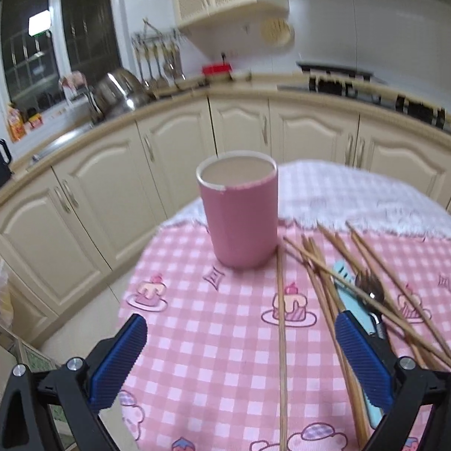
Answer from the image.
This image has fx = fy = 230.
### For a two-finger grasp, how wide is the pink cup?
Maybe 2.9 inches.

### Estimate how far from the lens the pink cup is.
The camera is 9.0 inches from the pink cup.

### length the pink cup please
About 5.3 inches.

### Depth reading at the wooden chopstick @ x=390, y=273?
Roughly 9.3 inches.

